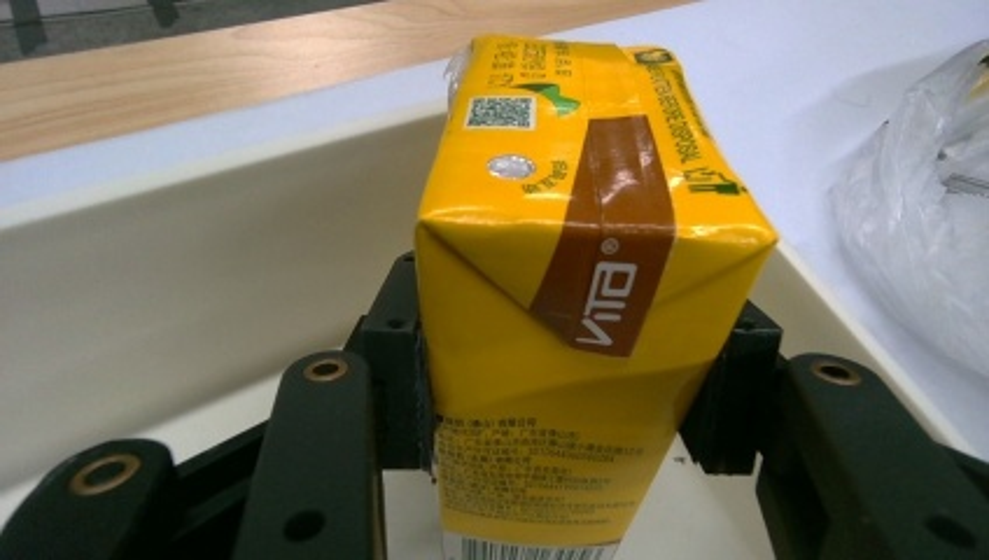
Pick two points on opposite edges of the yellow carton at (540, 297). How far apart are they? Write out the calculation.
Actual span ≈ 4.2 cm
Opposite edges: (424, 299), (746, 294)
Apparent span = √((746 - 424)² + (299 - 294)²) = 322 px
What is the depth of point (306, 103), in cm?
22.0
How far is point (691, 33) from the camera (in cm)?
29.8
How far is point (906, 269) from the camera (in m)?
0.21
